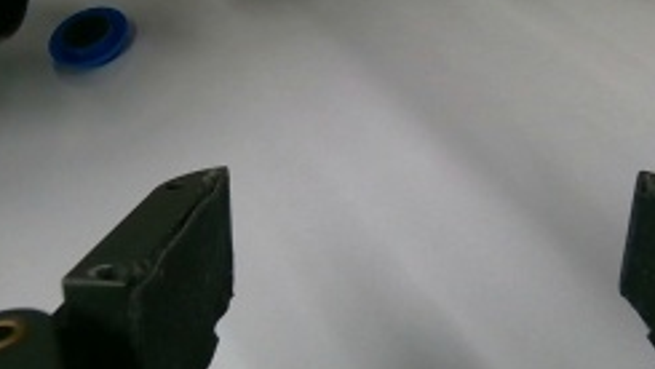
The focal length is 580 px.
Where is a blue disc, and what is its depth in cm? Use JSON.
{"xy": [89, 38], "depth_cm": 21.8}
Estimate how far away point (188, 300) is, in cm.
7.7
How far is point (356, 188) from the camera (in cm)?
17.7
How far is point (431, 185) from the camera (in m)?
0.175
